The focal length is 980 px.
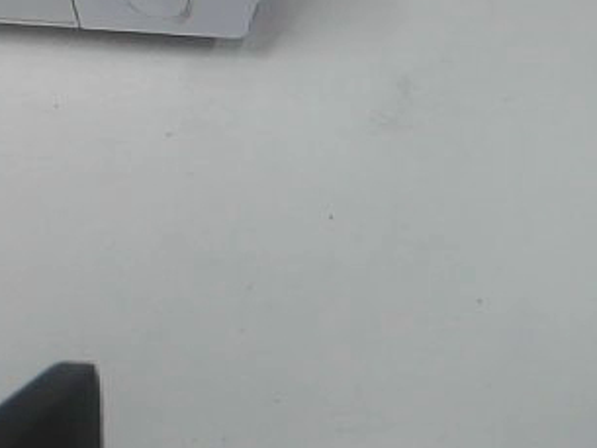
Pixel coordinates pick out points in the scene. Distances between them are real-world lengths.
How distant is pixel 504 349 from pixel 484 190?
89 millimetres

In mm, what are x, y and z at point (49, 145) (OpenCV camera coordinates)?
(-124, -40, 503)

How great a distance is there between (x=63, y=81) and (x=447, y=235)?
0.741 ft

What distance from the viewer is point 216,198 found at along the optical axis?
473 mm

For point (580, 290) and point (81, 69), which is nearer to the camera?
point (580, 290)

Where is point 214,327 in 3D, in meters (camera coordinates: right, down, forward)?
(-0.036, 0.044, 0.428)

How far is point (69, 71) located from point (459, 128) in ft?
0.694

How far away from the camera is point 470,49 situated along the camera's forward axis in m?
0.530

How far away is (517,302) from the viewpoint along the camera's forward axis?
42.3 centimetres

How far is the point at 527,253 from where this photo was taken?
44.0 centimetres

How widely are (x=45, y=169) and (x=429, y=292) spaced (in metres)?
0.200

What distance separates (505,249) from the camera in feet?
1.451

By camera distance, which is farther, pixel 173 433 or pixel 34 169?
pixel 34 169

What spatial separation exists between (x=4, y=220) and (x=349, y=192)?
0.530 feet

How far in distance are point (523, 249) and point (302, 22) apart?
0.642 ft

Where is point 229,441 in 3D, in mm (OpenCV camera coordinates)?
(-27, 85, 394)

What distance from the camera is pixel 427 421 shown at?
1.285 feet

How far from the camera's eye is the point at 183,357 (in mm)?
419

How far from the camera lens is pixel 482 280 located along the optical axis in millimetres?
432

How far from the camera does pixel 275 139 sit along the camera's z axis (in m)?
0.496

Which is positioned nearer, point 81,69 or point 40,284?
point 40,284
